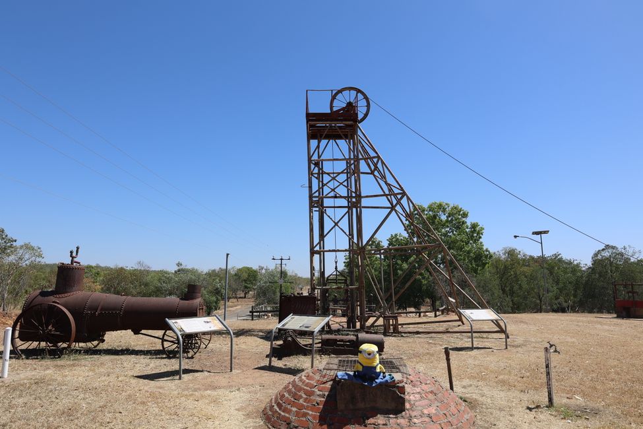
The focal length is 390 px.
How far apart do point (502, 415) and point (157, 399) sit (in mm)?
6908

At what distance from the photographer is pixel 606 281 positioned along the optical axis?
4256 cm

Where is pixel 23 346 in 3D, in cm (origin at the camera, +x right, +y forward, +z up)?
(-1164, 1517, -516)

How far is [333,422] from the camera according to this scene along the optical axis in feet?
18.9

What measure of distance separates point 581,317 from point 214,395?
28.2 meters

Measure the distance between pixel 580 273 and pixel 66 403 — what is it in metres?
55.1

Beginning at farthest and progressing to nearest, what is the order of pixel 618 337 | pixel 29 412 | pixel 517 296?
pixel 517 296 > pixel 618 337 > pixel 29 412

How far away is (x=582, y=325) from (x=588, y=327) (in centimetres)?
98

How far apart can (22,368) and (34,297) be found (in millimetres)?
3132

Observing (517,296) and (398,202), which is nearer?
(398,202)

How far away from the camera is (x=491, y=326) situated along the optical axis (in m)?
21.5

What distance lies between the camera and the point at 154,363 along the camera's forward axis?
40.5ft

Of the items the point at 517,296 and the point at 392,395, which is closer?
the point at 392,395

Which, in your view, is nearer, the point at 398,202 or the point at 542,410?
the point at 542,410

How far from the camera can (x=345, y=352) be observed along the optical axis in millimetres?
12969

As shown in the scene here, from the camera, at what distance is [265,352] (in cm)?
1430

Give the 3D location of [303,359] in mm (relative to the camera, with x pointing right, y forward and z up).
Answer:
(-588, 12828, -4778)

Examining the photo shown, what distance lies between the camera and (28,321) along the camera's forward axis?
1298 cm

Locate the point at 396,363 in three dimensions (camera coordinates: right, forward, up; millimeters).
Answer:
(1396, 7219, -2775)

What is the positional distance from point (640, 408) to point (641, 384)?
7.37 feet

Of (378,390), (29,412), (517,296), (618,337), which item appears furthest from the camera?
(517,296)

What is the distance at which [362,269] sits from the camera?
1891 cm

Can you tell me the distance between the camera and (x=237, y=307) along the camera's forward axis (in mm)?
67438
